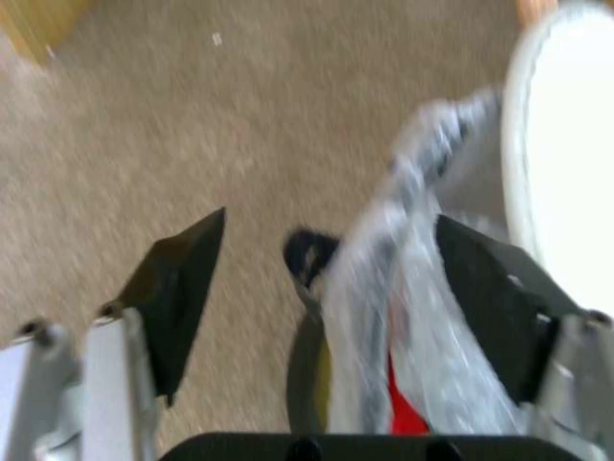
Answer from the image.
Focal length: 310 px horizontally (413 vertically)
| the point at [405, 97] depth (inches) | 20.2 |
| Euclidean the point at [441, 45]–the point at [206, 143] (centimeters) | 43.7 |
